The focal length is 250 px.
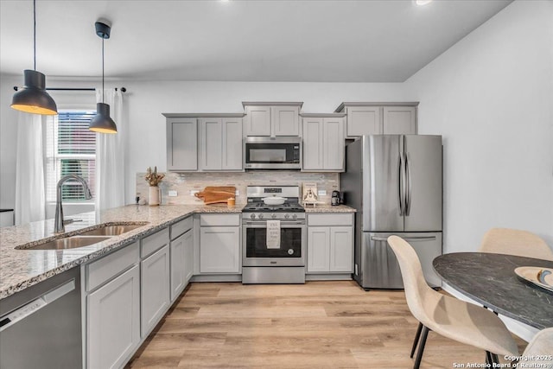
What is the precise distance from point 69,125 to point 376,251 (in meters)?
4.60

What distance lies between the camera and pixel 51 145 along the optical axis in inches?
141

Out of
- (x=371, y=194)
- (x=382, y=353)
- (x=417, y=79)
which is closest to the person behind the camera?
(x=382, y=353)

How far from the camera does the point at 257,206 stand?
10.7ft

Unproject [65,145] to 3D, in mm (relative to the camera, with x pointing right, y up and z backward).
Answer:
(-3117, 574, -3627)

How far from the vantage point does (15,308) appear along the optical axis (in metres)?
0.93

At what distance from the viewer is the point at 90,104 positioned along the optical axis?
143 inches

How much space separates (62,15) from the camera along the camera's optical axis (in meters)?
2.23

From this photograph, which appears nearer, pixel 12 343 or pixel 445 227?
pixel 12 343

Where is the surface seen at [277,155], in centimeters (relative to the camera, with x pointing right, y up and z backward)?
(2, 39, -338)

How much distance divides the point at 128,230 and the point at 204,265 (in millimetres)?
1140

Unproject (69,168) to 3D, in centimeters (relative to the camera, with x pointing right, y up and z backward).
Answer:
(-305, 24, -363)

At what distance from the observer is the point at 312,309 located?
2.46 meters

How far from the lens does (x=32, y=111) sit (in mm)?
1844

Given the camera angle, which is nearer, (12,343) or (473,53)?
(12,343)

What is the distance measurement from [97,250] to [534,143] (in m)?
3.10

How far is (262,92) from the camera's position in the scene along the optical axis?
12.2ft

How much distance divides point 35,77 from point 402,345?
3342mm

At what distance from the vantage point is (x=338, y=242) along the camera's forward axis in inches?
122

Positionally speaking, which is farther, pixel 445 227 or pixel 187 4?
pixel 445 227

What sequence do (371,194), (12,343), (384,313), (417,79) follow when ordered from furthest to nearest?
(417,79) → (371,194) → (384,313) → (12,343)

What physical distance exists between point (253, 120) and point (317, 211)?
1.49 meters

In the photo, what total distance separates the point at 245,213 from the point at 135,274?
1.52 metres
